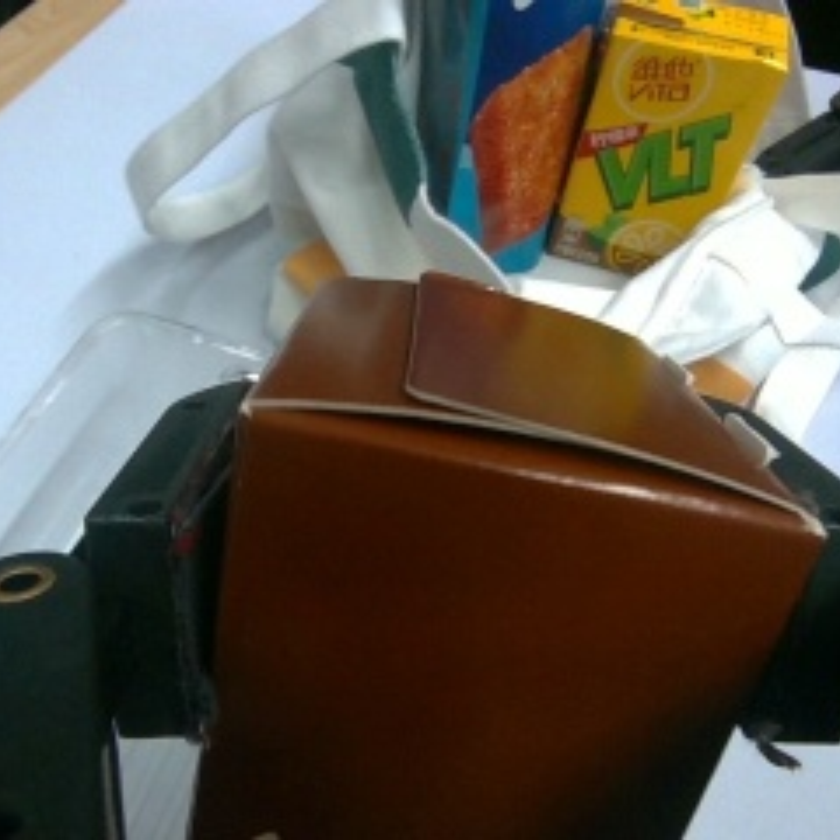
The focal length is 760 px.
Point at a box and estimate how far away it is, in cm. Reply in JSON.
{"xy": [691, 78], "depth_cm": 27.6}
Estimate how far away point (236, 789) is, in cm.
8.5
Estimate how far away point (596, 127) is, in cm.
30.0
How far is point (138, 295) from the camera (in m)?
0.33
